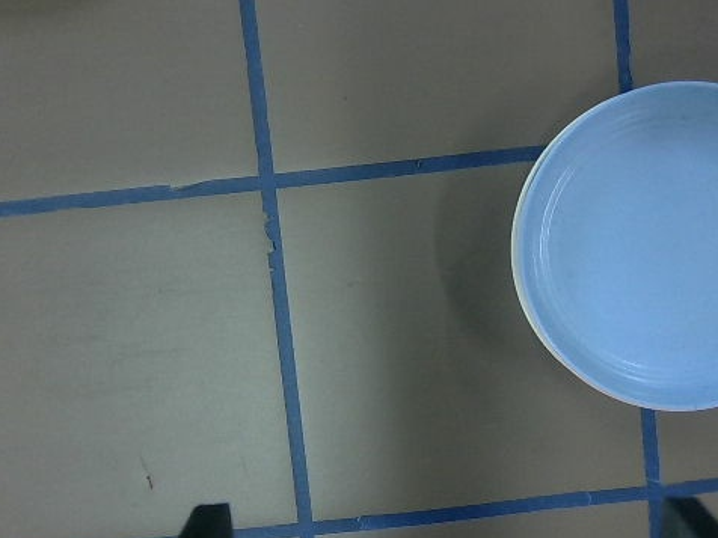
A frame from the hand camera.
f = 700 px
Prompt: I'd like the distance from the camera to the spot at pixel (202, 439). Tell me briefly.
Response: 0.483 m.

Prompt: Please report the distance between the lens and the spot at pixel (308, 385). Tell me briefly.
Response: Around 0.479 m.

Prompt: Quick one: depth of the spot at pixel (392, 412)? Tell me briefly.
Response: 0.480 m or so.

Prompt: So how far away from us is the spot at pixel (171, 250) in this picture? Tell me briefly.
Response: 0.473 m from the camera.

